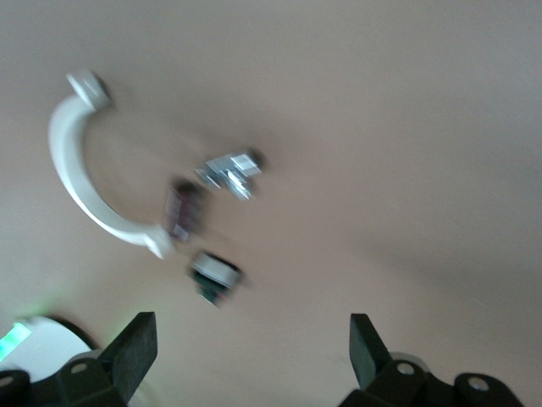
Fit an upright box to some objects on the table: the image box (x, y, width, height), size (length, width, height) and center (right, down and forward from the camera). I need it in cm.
1. silver metal connector: [196, 150, 66, 50]; [6.8, 4.5, 2.1]; [-3.7, -2.6, 31.5] cm

